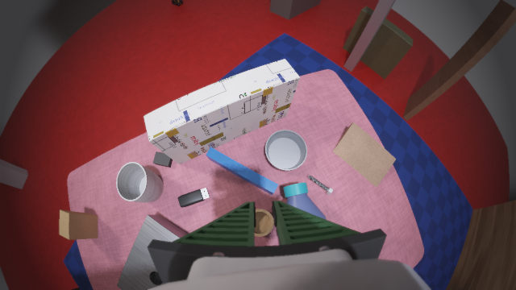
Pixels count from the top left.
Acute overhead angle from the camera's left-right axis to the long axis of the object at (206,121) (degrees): 27
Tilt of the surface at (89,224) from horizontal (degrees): 90
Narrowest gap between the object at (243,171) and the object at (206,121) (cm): 0.5
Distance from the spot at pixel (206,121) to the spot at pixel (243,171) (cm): 8.2
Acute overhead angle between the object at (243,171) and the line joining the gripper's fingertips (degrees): 31
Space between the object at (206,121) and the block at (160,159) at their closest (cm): 0.5
